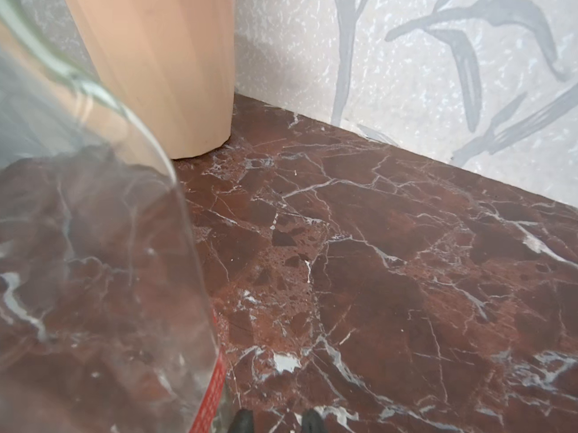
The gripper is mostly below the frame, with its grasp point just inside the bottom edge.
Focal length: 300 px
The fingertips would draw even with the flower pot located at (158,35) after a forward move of 31.7 cm.
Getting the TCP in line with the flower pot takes 12.7 cm to the left and 13.6 cm up.
